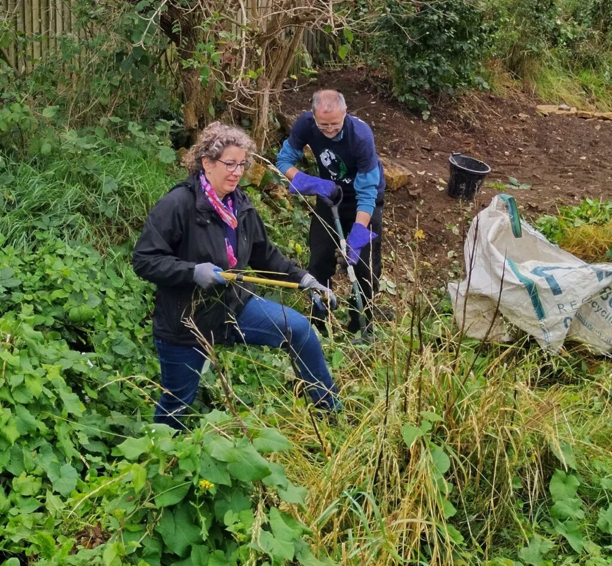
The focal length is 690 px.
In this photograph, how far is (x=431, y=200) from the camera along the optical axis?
6879mm

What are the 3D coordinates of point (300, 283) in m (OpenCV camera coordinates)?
(-0.03, 0.00, 3.54)

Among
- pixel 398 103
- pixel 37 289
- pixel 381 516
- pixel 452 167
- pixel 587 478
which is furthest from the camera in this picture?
pixel 398 103

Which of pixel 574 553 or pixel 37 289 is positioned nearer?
pixel 574 553

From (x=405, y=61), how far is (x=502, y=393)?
21.2 ft

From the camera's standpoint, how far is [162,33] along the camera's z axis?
5.60 m

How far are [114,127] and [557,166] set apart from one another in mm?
5177

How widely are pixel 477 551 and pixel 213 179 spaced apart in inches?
77.0

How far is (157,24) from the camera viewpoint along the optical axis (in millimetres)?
4988

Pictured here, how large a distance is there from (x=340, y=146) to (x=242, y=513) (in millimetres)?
2892

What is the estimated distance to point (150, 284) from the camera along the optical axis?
14.9 ft

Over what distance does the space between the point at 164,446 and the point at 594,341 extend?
124 inches

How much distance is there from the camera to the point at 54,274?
3852mm

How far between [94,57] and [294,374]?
11.8ft

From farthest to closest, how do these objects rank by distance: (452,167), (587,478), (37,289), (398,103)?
1. (398,103)
2. (452,167)
3. (37,289)
4. (587,478)

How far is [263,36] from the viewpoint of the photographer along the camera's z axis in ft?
18.1

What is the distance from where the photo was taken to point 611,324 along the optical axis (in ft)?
13.9

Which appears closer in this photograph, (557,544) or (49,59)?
(557,544)

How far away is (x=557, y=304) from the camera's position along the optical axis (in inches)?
163

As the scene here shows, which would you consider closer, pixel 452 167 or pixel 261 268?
pixel 261 268

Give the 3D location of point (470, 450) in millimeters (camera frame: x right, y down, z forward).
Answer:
(691, 701, 2891)

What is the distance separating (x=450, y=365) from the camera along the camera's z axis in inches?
120

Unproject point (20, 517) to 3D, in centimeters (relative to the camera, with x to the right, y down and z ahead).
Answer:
(-101, 83, 245)
